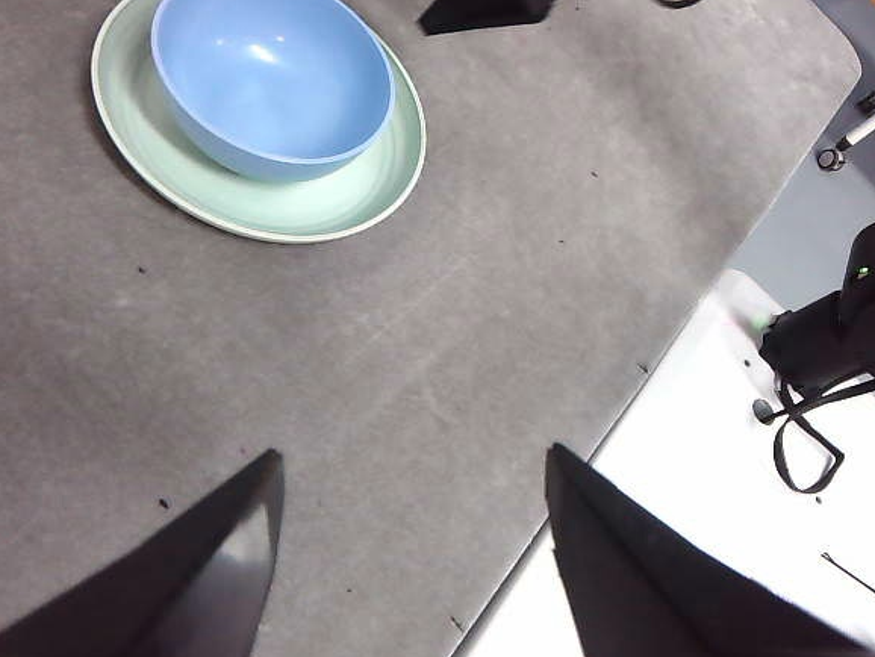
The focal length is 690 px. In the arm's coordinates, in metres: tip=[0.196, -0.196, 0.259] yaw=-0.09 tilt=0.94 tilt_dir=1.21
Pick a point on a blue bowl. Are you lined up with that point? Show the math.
Blue bowl: pixel (276, 77)
Going straight down, the gripper lands at: (244, 619)
Gap right in the picture ≈ -0.022 m (as if seen from straight overhead; perspective puts the point's pixel right of the landing spot)
Gap up in the picture ≈ 0.310 m
Picture right, in the arm's axes = (cos(yaw), sin(yaw)) = (cos(-0.09), sin(-0.09)) = (0.996, -0.090)
Picture up, in the arm's axes = (-sin(yaw), cos(yaw)) = (0.090, 0.996)
Move = gap right × picture right + gap up × picture up = -0.022 × (0.996, -0.090) + 0.310 × (0.090, 0.996) = (0.006, 0.311) m
Target = tip + move = (0.196, -0.196) + (0.006, 0.311) = (0.202, 0.115) m
Length of the move = √(0.006² + 0.311²) = 0.311 m
Lined up (within 0.02 m)? 0.311 ≥ 0.02, so no
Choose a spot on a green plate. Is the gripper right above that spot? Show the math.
Green plate: pixel (333, 206)
Going straight down, the gripper lands at: (244, 619)
Gap right in the picture ≈ 0.023 m
Gap up in the picture ≈ 0.231 m
Picture right, in the arm's axes = (cos(yaw), sin(yaw)) = (cos(-0.09), sin(-0.09)) = (0.996, -0.090)
Picture up, in the arm's axes = (-sin(yaw), cos(yaw)) = (0.090, 0.996)
Move = gap right × picture right + gap up × picture up = 0.023 × (0.996, -0.090) + 0.231 × (0.090, 0.996) = (0.044, 0.228) m
Target = tip + move = (0.196, -0.196) + (0.044, 0.228) = (0.240, 0.032) m
Length of the move = √(0.044² + 0.228²) = 0.232 m
Lined up (within 0.02 m)? 0.232 ≥ 0.02, so no
